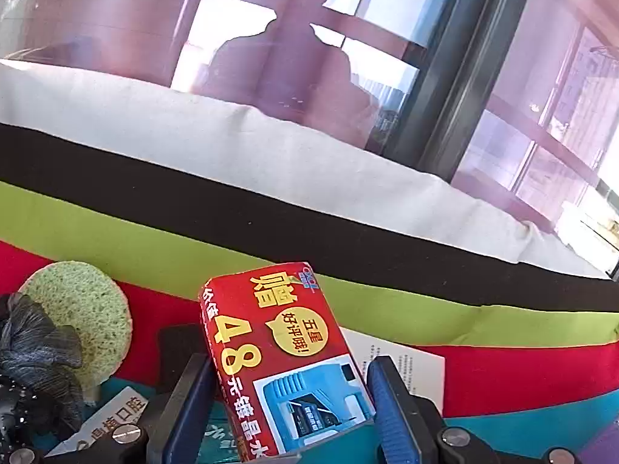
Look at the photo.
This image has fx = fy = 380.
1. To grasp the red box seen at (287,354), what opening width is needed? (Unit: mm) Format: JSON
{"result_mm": 39}
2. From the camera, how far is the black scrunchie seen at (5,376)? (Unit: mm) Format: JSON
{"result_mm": 123}
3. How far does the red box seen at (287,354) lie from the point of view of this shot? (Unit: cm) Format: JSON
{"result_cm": 10.7}
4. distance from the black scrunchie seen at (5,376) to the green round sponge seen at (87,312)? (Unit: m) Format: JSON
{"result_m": 0.070}
